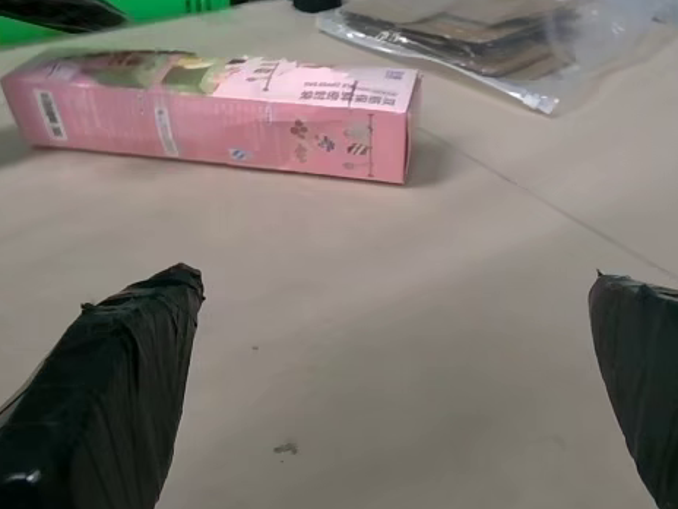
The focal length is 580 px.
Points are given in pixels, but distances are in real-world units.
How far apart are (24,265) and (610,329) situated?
0.924 feet

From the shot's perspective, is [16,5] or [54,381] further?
[16,5]

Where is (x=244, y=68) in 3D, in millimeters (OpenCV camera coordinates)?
(-59, -116, 356)

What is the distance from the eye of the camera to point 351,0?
67.8 centimetres

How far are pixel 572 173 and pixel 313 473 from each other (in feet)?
0.826

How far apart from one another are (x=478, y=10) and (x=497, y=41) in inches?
2.32

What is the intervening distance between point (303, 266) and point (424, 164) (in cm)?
12.5

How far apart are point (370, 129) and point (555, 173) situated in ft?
0.393

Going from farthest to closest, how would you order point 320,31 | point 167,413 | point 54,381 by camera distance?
point 320,31, point 167,413, point 54,381

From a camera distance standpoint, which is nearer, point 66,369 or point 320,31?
point 66,369

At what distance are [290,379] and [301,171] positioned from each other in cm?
16.3

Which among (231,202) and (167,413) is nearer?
(167,413)

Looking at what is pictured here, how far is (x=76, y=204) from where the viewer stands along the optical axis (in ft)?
1.092

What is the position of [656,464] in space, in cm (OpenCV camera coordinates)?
(4.3, 2.9, 7.8)

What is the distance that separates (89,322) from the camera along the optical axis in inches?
2.91

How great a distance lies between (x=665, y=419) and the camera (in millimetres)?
77

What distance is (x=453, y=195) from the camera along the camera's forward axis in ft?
1.104

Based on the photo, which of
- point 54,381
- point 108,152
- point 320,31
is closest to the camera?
point 54,381

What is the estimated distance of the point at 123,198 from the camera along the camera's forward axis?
13.29 inches

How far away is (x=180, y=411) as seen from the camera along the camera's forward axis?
0.092 metres

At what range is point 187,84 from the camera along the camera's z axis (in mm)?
349

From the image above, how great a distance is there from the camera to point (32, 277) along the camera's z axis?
0.923 ft

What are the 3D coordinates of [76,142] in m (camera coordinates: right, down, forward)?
(-0.176, -0.075, 0.382)
